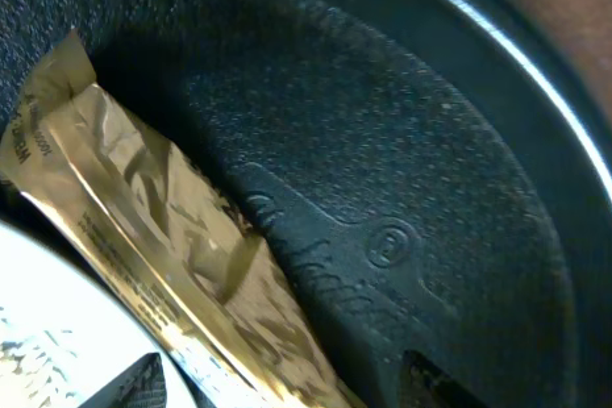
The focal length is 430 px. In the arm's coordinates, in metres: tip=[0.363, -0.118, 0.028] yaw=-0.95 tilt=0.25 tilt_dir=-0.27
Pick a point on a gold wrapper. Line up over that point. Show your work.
Gold wrapper: at (107, 177)
Where the gripper would land: (268, 330)
Error right in the picture: about -0.036 m
Error up in the picture: about 0.041 m
Picture right, in the arm's axes = (cos(yaw), sin(yaw)) = (cos(-0.95), sin(-0.95)) = (0.582, -0.813)
Picture up, in the arm's axes = (-sin(yaw), cos(yaw)) = (0.813, 0.582)
Move = error right * picture right + error up * picture up = -0.036 * (0.582, -0.813) + 0.041 * (0.813, 0.582) = (0.012, 0.053) m
Target = tip + move = (0.363, -0.118) + (0.012, 0.053) = (0.375, -0.065) m
Length of the move = sqrt(0.012^2 + 0.053^2) = 0.054 m
Lined up to begin with (within 0.02 m)? 0.054 >= 0.02, so no
